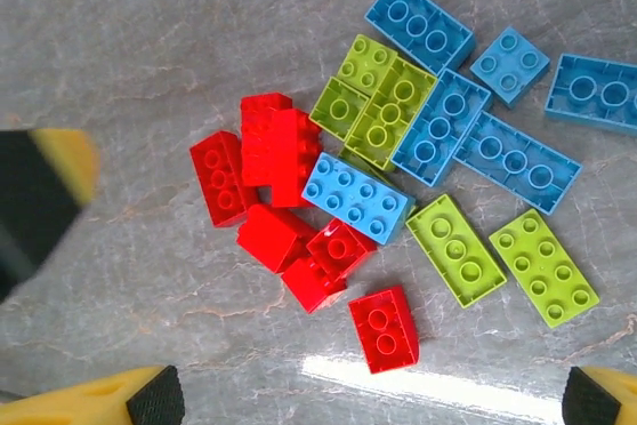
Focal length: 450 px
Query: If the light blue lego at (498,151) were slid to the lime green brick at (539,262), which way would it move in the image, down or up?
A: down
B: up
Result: A
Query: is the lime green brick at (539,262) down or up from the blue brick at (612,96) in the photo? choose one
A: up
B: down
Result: B
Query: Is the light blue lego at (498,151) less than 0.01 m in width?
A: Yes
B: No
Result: B
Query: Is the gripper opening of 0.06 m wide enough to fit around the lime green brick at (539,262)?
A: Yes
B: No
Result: A
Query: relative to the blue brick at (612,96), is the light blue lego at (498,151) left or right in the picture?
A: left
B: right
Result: A
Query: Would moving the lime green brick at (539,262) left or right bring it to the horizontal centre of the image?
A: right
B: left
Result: B
